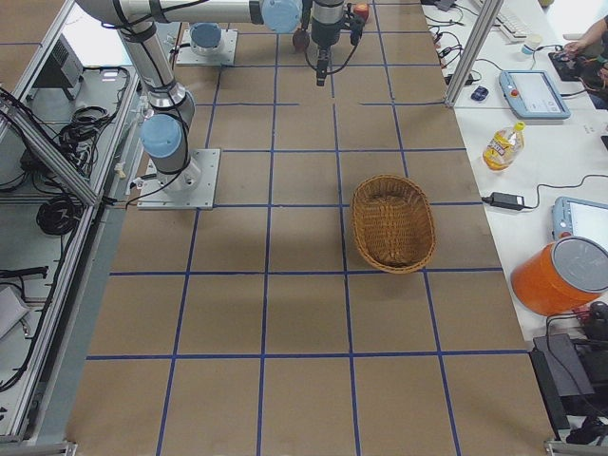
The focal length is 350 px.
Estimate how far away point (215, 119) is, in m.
1.382
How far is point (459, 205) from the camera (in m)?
1.177
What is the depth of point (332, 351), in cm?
95.1
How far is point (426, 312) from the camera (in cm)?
100.1
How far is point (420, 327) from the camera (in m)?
0.979
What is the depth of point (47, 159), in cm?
163.3
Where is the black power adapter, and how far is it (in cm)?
(513, 201), 124.6 cm
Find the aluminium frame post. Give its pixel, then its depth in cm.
(487, 19), 109.7 cm
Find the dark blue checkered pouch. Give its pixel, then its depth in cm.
(480, 93), 152.5 cm
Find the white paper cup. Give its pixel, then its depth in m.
(532, 42), 1.627 m
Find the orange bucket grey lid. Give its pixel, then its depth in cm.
(564, 275), 91.7 cm
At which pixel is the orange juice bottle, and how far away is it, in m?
(504, 144), 1.263 m
